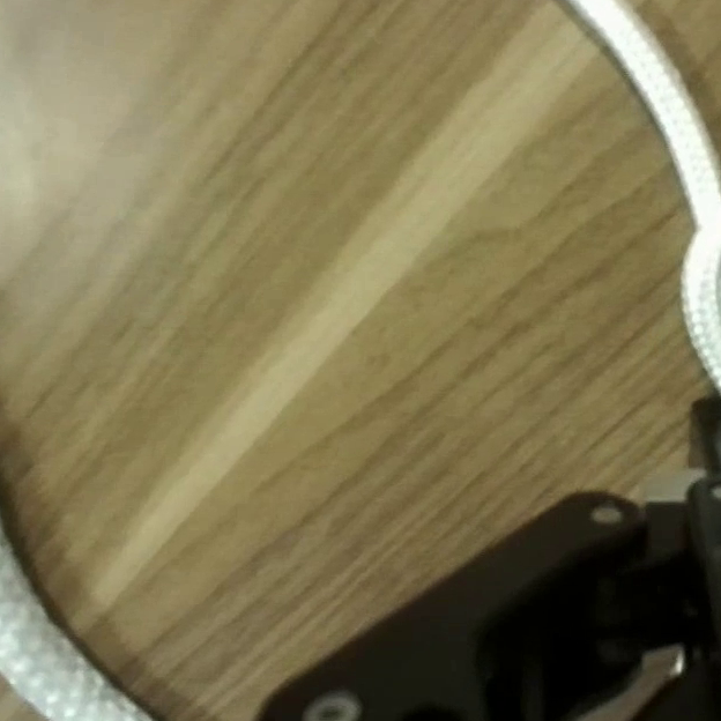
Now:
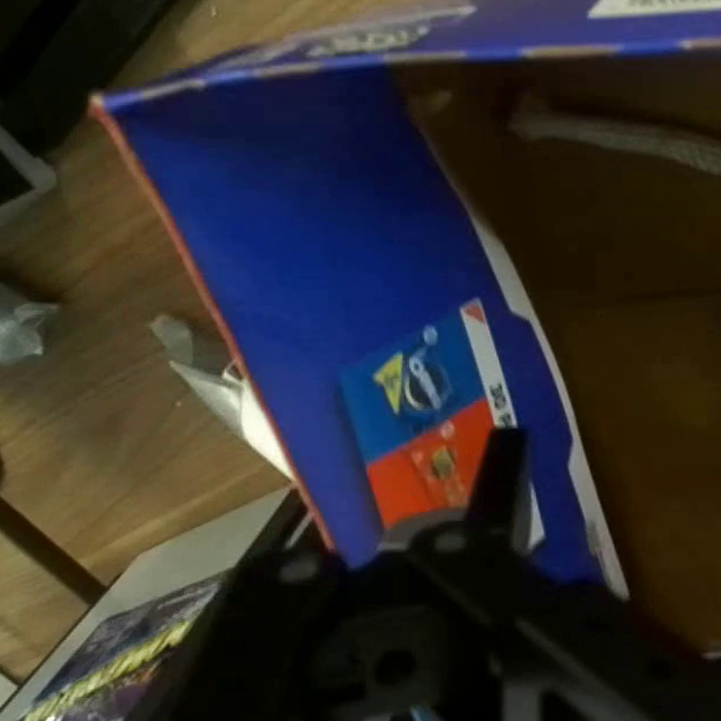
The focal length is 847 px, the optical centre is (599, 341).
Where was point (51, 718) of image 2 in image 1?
out of view
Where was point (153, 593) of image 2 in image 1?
out of view
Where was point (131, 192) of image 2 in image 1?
out of view
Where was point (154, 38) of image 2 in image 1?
out of view
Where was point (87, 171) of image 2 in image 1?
out of view
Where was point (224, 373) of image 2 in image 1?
out of view
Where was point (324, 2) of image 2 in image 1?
out of view
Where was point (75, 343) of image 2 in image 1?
out of view
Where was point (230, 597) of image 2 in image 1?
on the gripper
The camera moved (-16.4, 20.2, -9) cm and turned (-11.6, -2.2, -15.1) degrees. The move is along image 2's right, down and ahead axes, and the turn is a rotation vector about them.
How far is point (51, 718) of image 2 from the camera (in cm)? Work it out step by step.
Match in image 1: out of view, so can't triangulate
Depth by eye ≈ 45.3 cm
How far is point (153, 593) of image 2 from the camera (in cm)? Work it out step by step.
Match in image 1: out of view, so can't triangulate
Depth by eye ≈ 52.7 cm
